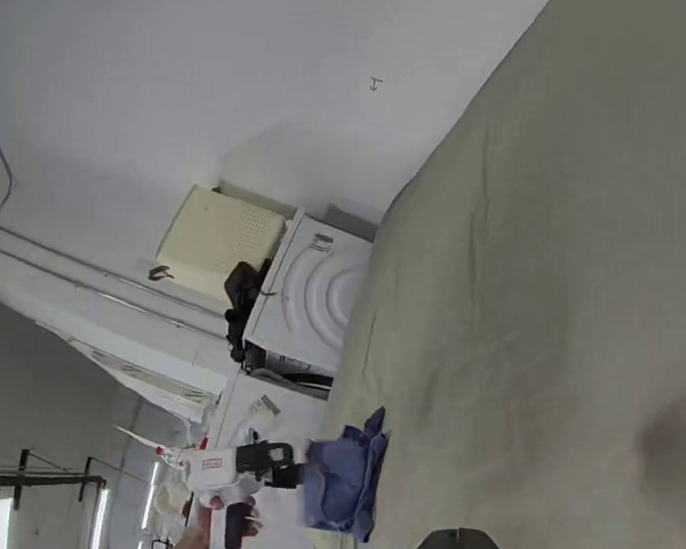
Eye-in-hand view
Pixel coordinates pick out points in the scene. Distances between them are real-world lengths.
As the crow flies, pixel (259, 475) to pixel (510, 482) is 43.3 centimetres.
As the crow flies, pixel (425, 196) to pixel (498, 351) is 66.2 centimetres.
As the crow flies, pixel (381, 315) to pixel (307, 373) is 61.5 centimetres.
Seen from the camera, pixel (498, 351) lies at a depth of 27.7 centimetres.
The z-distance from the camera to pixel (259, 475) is 52.3 centimetres.
